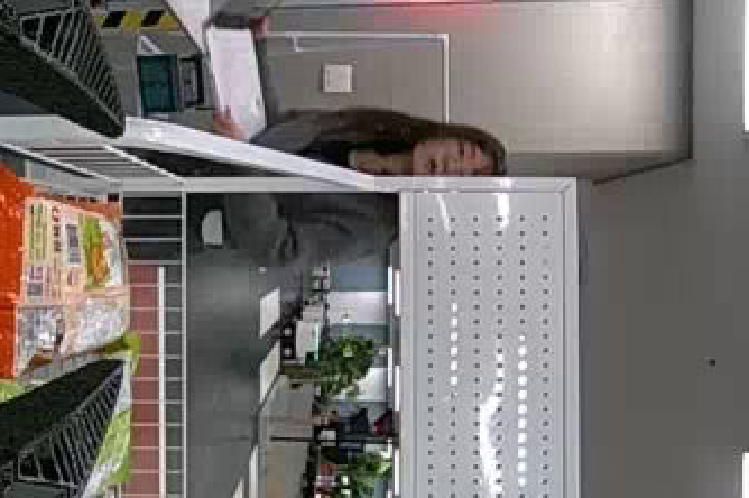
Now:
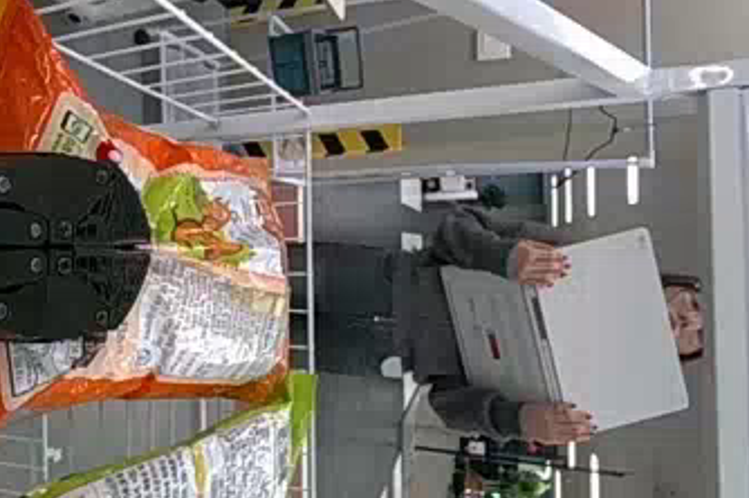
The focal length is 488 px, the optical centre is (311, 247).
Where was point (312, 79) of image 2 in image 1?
[177, 96]
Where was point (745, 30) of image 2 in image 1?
[513, 95]
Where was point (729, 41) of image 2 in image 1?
[504, 101]
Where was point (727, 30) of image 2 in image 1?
[503, 93]
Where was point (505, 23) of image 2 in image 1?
[284, 172]
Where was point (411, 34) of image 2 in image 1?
[269, 64]
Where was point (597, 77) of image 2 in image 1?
[341, 185]
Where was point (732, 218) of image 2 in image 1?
[409, 258]
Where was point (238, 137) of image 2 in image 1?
[133, 193]
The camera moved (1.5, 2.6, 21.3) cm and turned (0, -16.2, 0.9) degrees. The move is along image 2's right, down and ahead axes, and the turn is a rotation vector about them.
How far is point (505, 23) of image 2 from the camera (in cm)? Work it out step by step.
In image 1: (284, 172)
Lens distortion: small
Without the rotation = (284, 172) rotated by (0, 16.2, -0.9) degrees = (423, 169)
Shift in y = 169 - 23 = 146 px
Pixels from centre = 169 - 247 = -78 px
Depth = (focal length * move down - pixels from centre * move ahead) / shift = (488 * 2.6 - (-78) * 21.3) / 146 = (1268.8 - (-1661.4)) / 146 = 2930.2 / 146 = 20.1 cm
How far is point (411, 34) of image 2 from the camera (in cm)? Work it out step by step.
In image 1: (269, 64)
Lens distortion: small
Without the rotation = (269, 64) rotated by (0, 16.2, -0.9) degrees = (405, 61)
Shift in y = 61 - 34 = 27 px
Pixels from centre = 61 - 247 = -186 px
Depth = (focal length * move down - pixels from centre * move ahead) / shift = (488 * 2.6 - (-186) * 21.3) / 27 = (1268.8 - (-3961.8)) / 27 = 5230.6 / 27 = 193.7 cm
